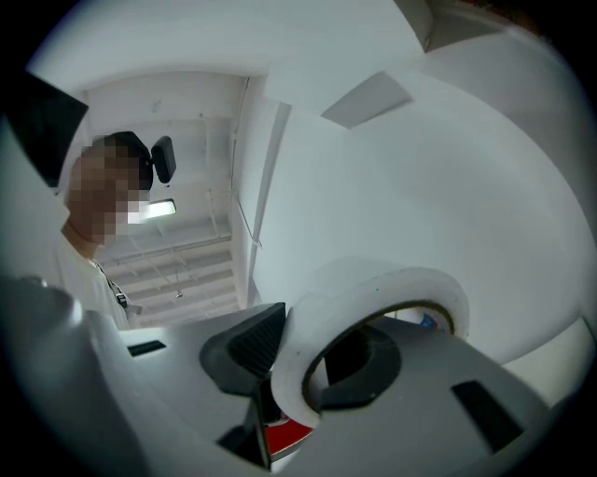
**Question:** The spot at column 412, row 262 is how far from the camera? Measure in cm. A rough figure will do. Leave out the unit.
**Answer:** 30

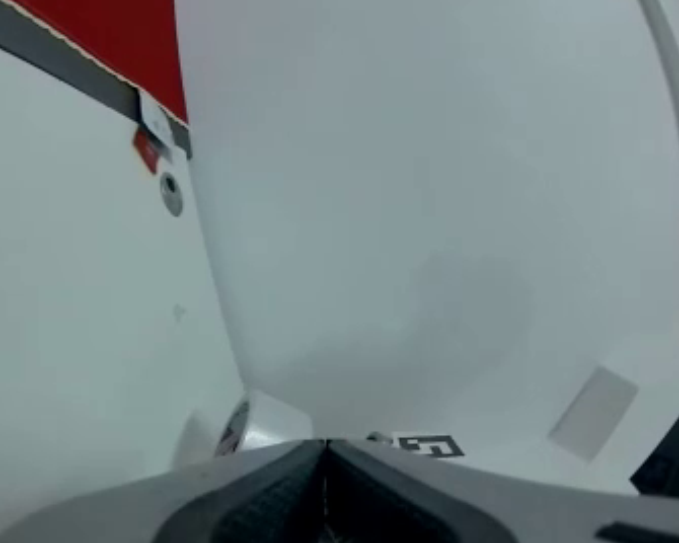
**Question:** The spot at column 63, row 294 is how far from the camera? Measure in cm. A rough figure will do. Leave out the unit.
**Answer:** 17

